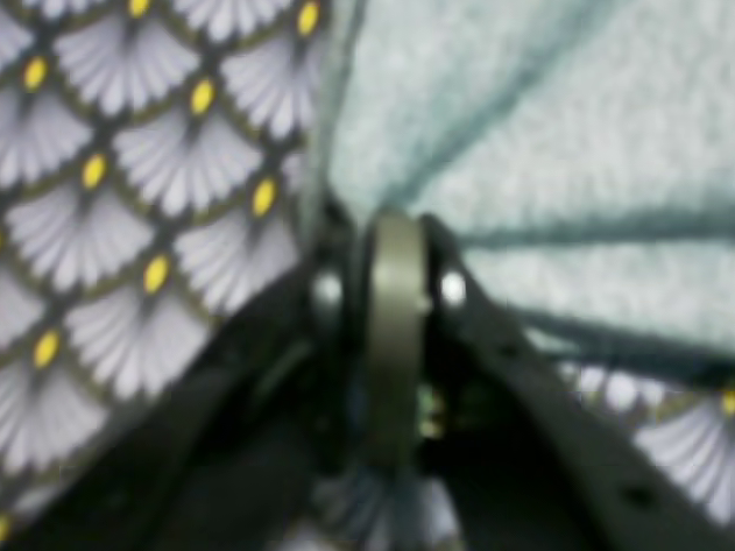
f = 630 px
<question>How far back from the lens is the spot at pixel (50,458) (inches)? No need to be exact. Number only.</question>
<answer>5</answer>
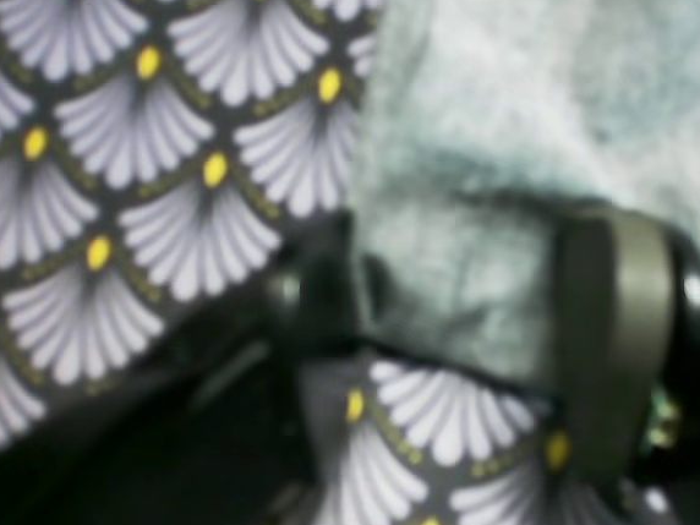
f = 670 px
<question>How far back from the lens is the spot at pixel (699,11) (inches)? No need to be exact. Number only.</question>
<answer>5</answer>
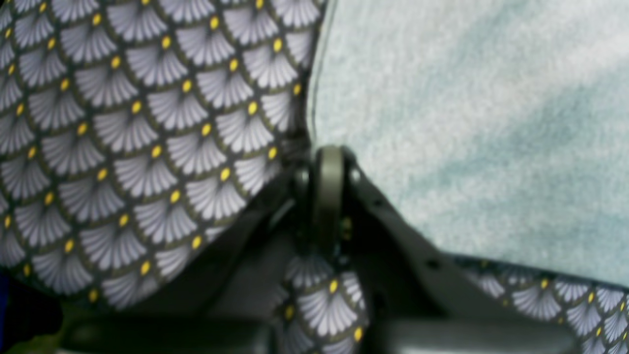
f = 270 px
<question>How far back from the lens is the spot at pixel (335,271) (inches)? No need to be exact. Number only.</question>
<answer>6</answer>
